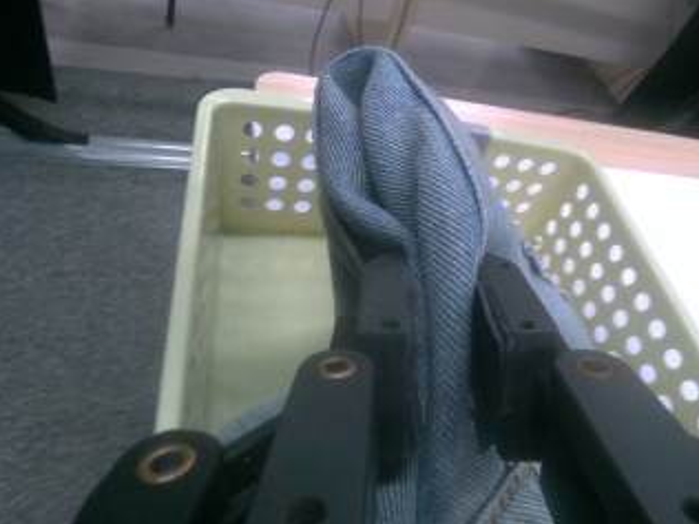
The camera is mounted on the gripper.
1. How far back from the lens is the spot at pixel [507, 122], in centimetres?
~45.4 centimetres
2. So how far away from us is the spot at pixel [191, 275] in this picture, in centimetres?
~15.9 centimetres
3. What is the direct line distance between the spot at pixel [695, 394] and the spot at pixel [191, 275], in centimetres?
~20.5 centimetres
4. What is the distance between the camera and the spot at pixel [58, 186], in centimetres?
~110.0 centimetres
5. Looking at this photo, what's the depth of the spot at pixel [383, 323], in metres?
~0.078 metres
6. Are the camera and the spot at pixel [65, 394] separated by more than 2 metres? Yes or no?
no
